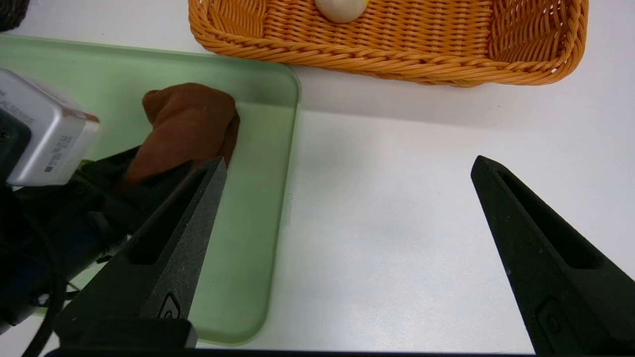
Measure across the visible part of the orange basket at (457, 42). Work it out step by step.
Actual size ~ 28.2 cm
Opposite edges: (200, 43), (584, 43)
Apparent size = 584 - 200 = 384 px
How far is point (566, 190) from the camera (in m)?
0.302
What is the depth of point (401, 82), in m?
0.325
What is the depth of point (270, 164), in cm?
31.5
